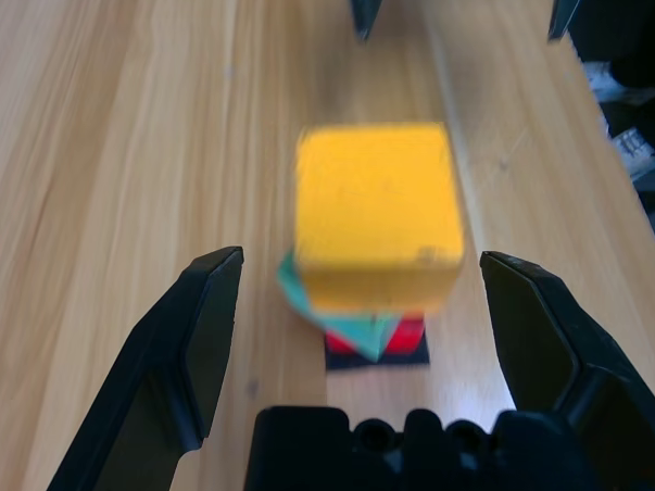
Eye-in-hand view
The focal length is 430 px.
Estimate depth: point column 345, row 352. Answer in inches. approximately 8.2 in
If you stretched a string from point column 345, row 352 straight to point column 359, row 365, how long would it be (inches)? approximately 0.4 in
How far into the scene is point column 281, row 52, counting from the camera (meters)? approximately 0.306 m
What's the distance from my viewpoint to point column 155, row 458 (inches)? approximately 3.0 in
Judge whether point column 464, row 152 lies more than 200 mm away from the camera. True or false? true
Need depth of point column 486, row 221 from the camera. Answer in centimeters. approximately 23.2 cm
